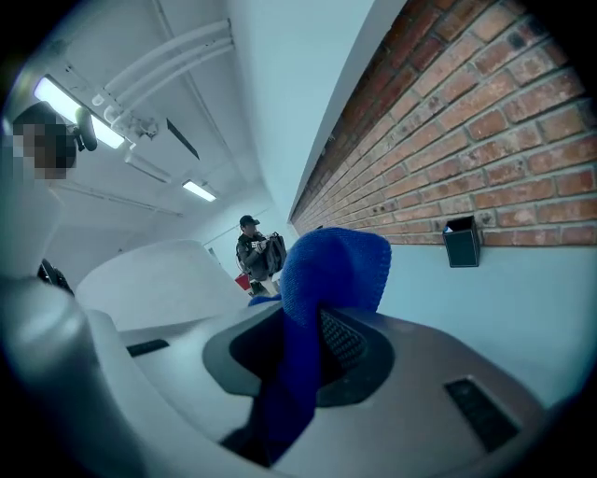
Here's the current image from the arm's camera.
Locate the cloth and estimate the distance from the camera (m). 326,271, 0.098 meters
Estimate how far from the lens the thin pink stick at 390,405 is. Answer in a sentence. I'd need a view that shows the thin pink stick, and this one doesn't.
